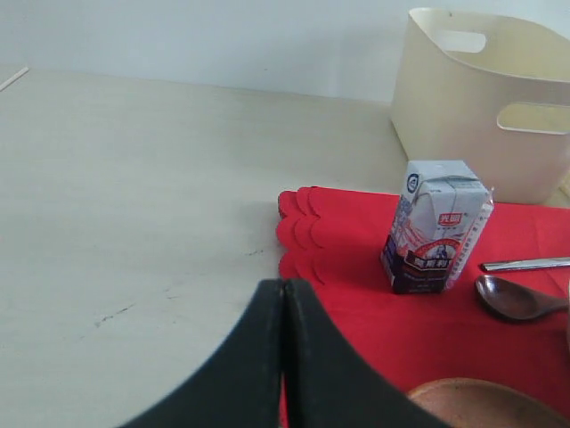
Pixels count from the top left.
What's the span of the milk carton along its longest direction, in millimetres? approx. 106 mm
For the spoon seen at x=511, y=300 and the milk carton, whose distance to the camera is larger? the spoon
